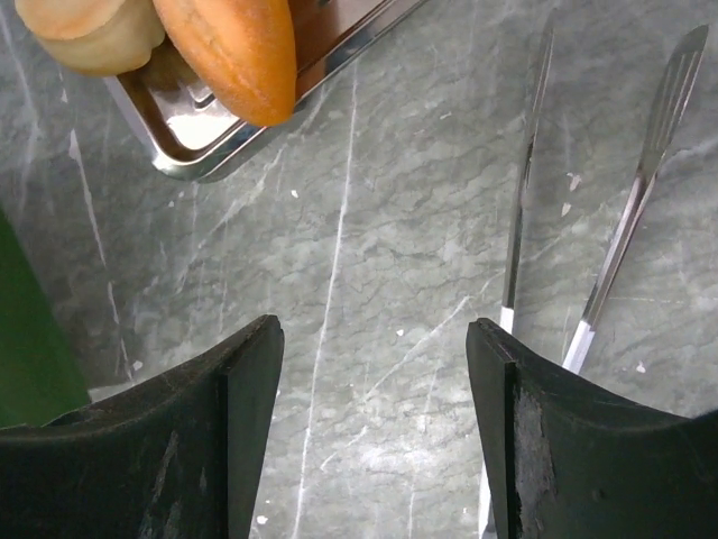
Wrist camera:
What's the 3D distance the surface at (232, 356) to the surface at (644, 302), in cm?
The Euclidean distance from the surface at (232, 356) to the surface at (644, 302) measures 22.4 centimetres.
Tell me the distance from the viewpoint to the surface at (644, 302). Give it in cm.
From where the picture was taken, the surface at (644, 302) is about 24.6 centimetres away.
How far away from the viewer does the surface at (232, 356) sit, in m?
The distance between the lens and the surface at (232, 356) is 0.111 metres.
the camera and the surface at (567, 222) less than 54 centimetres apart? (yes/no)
yes
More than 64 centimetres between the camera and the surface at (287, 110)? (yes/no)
no
